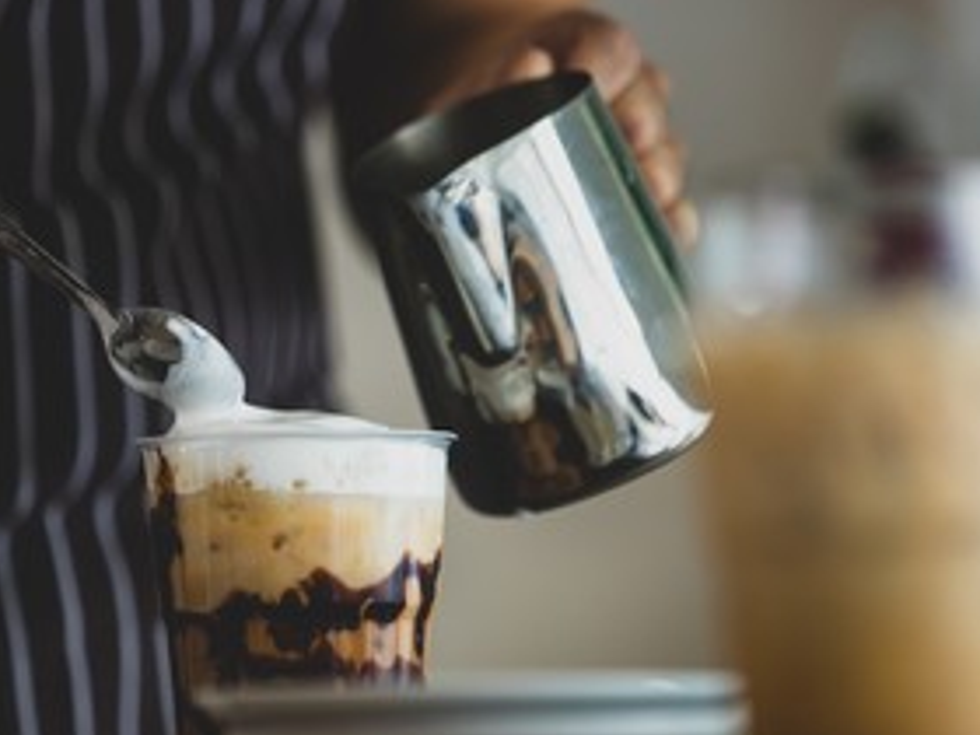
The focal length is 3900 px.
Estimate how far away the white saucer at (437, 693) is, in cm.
91.4
